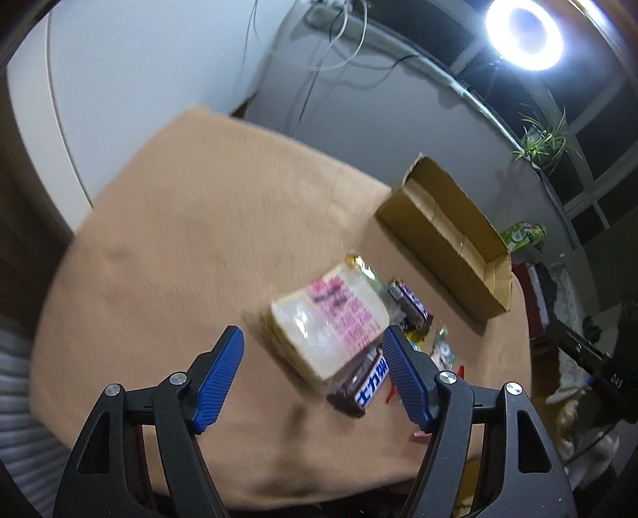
Hey, quick one: is the pink label or the bagged bread slice the smaller object in real life? pink label
Moving the cardboard box at [455, 252] toward the bagged bread slice: is that a move to the left or to the right in this view? left
Reply with right or left: which side of the pink label is the cardboard box at [455, 252] on in the image? right
